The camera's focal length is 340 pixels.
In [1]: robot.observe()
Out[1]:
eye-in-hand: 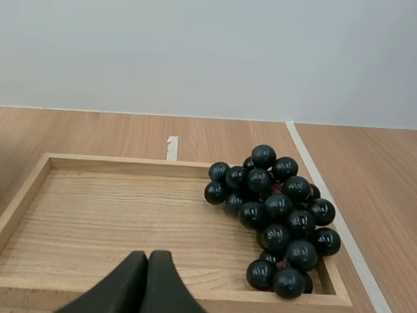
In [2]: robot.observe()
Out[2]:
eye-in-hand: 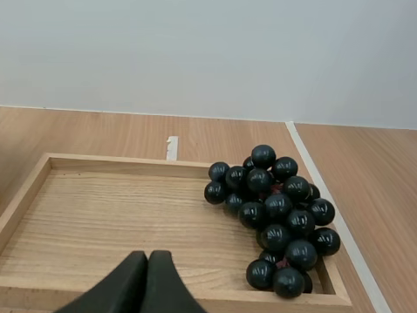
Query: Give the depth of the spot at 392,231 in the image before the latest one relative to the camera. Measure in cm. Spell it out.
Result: Thirty-two centimetres.
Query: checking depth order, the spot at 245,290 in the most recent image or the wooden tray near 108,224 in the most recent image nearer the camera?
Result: The spot at 245,290 in the most recent image.
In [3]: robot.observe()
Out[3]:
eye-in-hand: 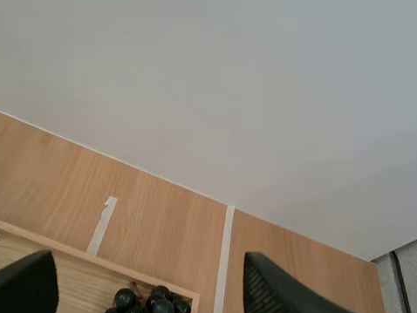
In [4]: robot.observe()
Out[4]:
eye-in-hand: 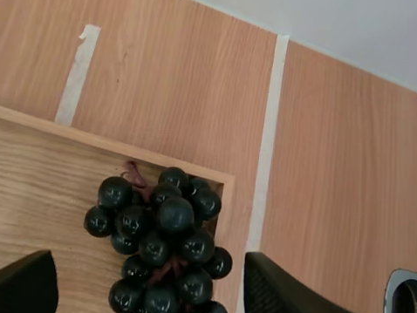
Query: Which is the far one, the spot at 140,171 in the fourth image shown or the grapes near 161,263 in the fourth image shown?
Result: The spot at 140,171 in the fourth image shown.
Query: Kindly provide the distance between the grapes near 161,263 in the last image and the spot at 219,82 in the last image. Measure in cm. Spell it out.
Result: Seventeen centimetres.
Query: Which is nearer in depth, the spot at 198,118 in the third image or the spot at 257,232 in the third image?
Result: The spot at 198,118 in the third image.
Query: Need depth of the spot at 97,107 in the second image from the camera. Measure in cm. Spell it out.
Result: Forty-seven centimetres.
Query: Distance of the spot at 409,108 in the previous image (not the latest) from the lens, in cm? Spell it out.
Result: Thirty-four centimetres.
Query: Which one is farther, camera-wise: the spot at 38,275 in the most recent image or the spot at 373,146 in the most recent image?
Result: The spot at 373,146 in the most recent image.
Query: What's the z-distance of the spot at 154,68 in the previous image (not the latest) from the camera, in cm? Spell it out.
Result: Thirty-five centimetres.
